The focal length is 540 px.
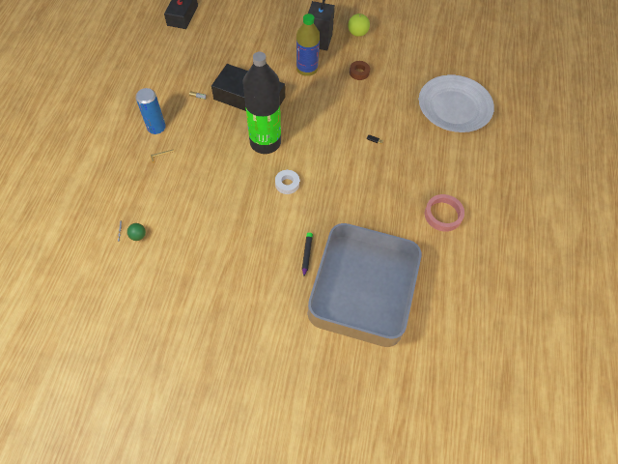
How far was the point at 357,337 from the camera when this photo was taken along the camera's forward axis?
4.052 feet

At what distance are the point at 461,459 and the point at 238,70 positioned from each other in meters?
1.16

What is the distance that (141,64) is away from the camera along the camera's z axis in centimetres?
163.6

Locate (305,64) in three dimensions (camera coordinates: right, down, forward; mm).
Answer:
(-10, -492, 1588)

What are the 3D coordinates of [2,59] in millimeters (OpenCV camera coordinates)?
(-934, -525, 1632)

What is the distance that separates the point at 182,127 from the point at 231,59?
29.2cm

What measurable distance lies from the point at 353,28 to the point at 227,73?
43.1cm

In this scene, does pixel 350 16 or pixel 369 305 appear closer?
pixel 369 305

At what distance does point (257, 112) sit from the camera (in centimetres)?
134.0

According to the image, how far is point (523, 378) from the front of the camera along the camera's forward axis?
3.978 feet

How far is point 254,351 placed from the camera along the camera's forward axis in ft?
4.02

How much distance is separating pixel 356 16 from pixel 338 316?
95.2cm

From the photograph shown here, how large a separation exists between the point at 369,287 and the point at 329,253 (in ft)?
0.42

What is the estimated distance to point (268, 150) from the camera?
1.48m

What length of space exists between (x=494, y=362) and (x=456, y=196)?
0.44 metres

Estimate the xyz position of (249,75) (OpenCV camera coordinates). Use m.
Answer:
(-0.140, -0.367, 1.271)

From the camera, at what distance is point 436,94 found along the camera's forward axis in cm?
159.9

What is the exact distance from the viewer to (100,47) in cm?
166.5

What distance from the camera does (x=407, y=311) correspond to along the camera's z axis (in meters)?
1.22
